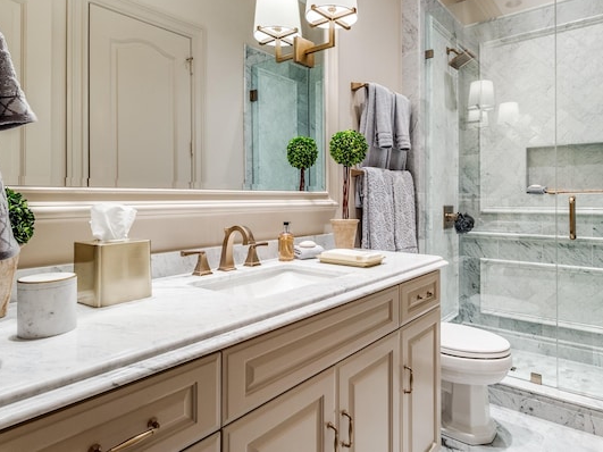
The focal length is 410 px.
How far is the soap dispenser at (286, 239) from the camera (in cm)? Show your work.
Endpoints: (285, 221), (286, 261)
Physical size: about 15.0 cm
Apparent size = sqrt((286 - 285)^2 + (261 - 221)^2) = 40 px
Depth = focal length * physical size / apparent size = 410 * 15.0 / 40 = 153.8 cm
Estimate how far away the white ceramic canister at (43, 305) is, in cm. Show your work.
Endpoints: (47, 272), (47, 337)
Physical size: about 10.8 cm
Apparent size = 337 - 272 = 65 px
Depth = focal length * physical size / apparent size = 410 * 10.8 / 65 = 68.1 cm
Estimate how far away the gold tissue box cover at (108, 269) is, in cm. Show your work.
Endpoints: (73, 271), (151, 271)
Physical size: about 17.0 cm
Apparent size = 151 - 73 = 78 px
Depth = focal length * physical size / apparent size = 410 * 17.0 / 78 = 89.4 cm
